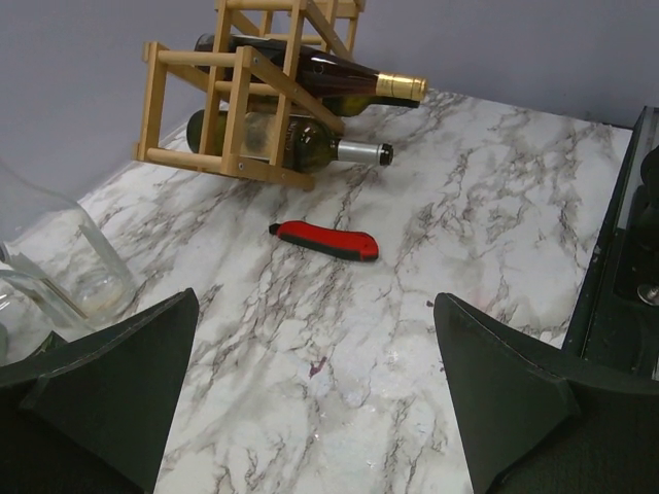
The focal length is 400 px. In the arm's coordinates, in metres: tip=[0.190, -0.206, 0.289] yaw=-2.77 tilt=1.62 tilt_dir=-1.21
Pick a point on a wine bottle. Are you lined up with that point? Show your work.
Wine bottle: pixel (312, 144)
Where the gripper would land if lowered vertically: (361, 485)
Gap right in the image ≈ -0.038 m
Gap up in the image ≈ 0.372 m
Image right, in the arm's axes = (cos(yaw), sin(yaw)) = (cos(-2.77), sin(-2.77)) = (-0.932, -0.363)
Image up, in the arm's axes = (-sin(yaw), cos(yaw)) = (0.363, -0.932)
Move = gap right × image right + gap up × image up = -0.038 × (-0.932, -0.363) + 0.372 × (0.363, -0.932) = (0.170, -0.333) m
New position = tip + move = (0.190, -0.206) + (0.170, -0.333) = (0.360, -0.539) m
Distance to move = √(0.170² + (-0.333)²) = 0.374 m
Lined up (within 0.02 m)? 0.374 ≥ 0.02, so no
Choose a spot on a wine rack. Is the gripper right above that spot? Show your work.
Wine rack: pixel (163, 61)
Where the gripper would land if lowered vertically: (361, 485)
Gap right in the image ≈ -0.178 m
Gap up in the image ≈ 0.351 m
Image right, in the arm's axes = (cos(yaw), sin(yaw)) = (cos(-2.77), sin(-2.77)) = (-0.932, -0.363)
Image up, in the arm's axes = (-sin(yaw), cos(yaw)) = (0.363, -0.932)
Move = gap right × image right + gap up × image up = -0.178 × (-0.932, -0.363) + 0.351 × (0.363, -0.932) = (0.293, -0.263) m
New position = tip + move = (0.190, -0.206) + (0.293, -0.263) = (0.483, -0.469) m
Distance to move = √(0.293² + (-0.263)²) = 0.394 m
Lined up (within 0.02 m)? 0.394 ≥ 0.02, so no
